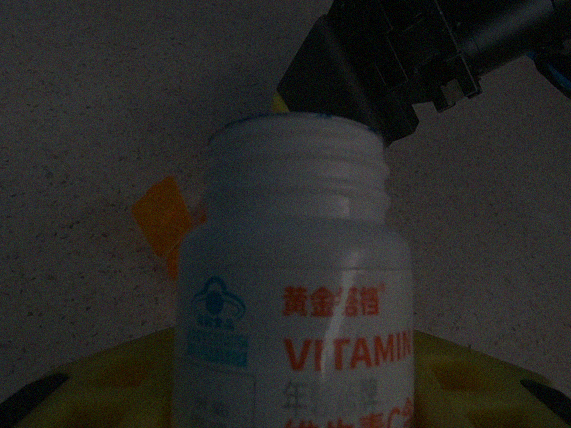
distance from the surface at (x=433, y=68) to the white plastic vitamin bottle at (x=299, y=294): 0.146 m
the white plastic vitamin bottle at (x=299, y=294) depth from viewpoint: 0.046 m
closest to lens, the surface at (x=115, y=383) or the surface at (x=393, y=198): the surface at (x=115, y=383)
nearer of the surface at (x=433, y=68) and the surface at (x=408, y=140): the surface at (x=433, y=68)
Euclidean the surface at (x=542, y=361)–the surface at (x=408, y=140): 0.211 m
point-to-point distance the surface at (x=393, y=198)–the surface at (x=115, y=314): 0.222 m
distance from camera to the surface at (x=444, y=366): 0.065 m
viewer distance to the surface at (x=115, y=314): 0.188 m
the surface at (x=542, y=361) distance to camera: 0.253 m
